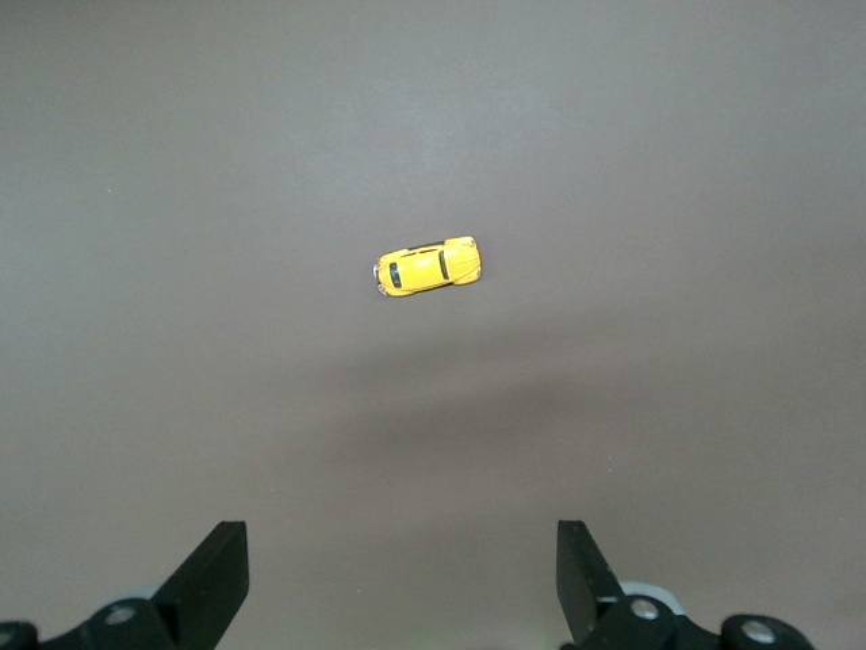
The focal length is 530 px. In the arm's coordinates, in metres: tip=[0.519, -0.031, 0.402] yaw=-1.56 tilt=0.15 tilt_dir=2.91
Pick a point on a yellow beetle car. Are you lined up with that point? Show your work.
Yellow beetle car: at (407, 271)
Spot straight below the gripper: (440, 300)
Offset right in the image ≈ -0.032 m
Offset up in the image ≈ 0.035 m
Image right, in the arm's axes = (cos(yaw), sin(yaw)) = (cos(-1.56), sin(-1.56)) = (0.011, -1.000)
Image up, in the arm's axes = (-sin(yaw), cos(yaw)) = (1.000, 0.011)
Move = offset right × image right + offset up × image up = -0.032 × (0.011, -1.000) + 0.035 × (1.000, 0.011) = (0.035, 0.032) m
New position = tip + move = (0.519, -0.031) + (0.035, 0.032) = (0.554, 0.001) m
Distance to move = √(0.035² + 0.032²) = 0.047 m
Lined up (within 0.02 m)? 0.047 ≥ 0.02, so no
